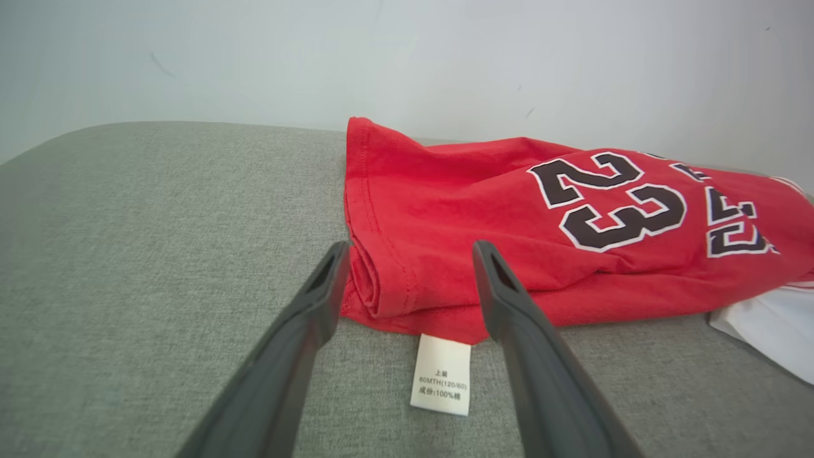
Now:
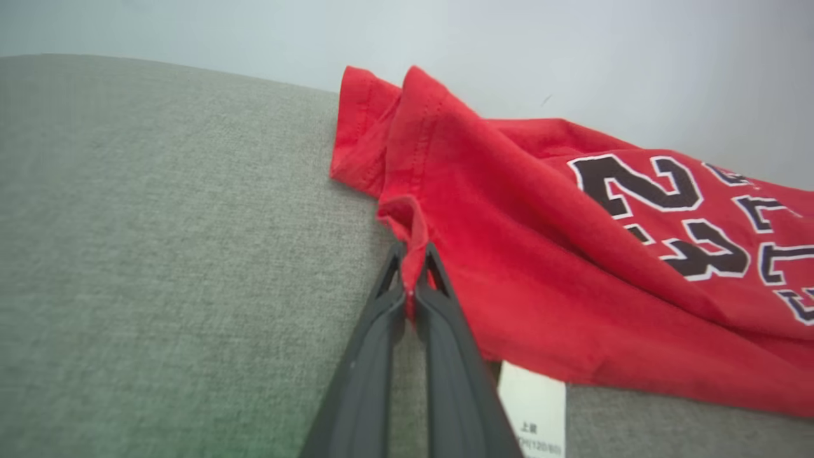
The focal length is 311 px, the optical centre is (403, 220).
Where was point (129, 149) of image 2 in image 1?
[199, 195]
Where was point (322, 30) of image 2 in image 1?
[326, 79]
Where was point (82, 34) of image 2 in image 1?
[127, 102]
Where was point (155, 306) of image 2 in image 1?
[239, 294]
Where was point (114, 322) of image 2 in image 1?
[215, 305]
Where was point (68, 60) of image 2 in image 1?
[130, 128]
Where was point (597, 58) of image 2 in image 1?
[569, 73]
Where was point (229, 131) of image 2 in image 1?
[266, 175]
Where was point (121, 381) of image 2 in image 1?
[226, 337]
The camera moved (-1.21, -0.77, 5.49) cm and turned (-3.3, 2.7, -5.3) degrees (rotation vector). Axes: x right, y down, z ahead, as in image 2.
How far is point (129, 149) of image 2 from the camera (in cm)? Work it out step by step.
Match in image 1: (199, 195)
Lens distortion: too large to triangulate
Depth ≈ 15.0 cm
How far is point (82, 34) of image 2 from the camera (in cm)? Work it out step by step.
Match in image 1: (127, 102)
Lens distortion: too large to triangulate
Depth ≈ 35.3 cm
